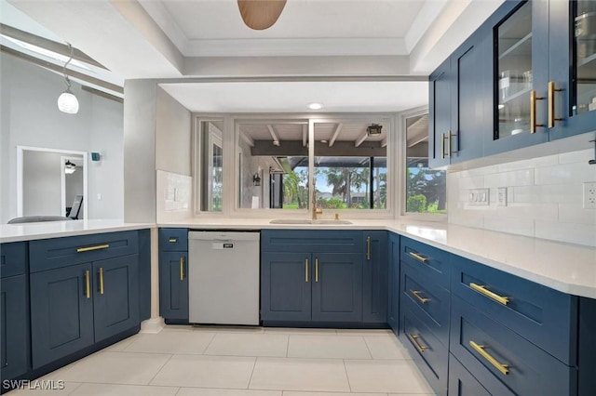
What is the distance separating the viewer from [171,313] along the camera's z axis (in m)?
2.37

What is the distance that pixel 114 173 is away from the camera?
589 cm

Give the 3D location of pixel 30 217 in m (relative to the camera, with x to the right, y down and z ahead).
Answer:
(-2.67, 0.20, 2.75)

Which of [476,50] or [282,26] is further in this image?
[282,26]

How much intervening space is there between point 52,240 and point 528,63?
8.99 ft

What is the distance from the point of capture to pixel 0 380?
1483 mm

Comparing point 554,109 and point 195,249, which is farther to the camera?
point 195,249

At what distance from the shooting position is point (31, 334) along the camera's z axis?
5.23 ft

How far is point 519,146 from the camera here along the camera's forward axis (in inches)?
50.7

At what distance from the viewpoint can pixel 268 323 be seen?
2.38 metres

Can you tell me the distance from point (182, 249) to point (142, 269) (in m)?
0.35

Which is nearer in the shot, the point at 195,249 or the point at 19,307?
the point at 19,307

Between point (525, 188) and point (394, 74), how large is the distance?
124 centimetres

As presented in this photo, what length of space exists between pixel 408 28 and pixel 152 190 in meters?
2.39

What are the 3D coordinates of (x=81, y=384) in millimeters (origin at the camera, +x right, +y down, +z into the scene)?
(-1292, 1114, 1648)

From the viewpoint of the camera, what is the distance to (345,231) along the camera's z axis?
2.33 metres

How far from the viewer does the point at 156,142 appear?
2.38 meters

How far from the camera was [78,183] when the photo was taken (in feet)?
28.4

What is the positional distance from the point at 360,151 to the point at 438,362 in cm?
216

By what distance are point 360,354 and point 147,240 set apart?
1908mm

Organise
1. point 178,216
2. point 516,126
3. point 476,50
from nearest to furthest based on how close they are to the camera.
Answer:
point 516,126 < point 476,50 < point 178,216

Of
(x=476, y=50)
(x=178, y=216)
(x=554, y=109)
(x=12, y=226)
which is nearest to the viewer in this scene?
(x=554, y=109)

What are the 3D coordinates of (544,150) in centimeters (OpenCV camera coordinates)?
(116, -23, 131)
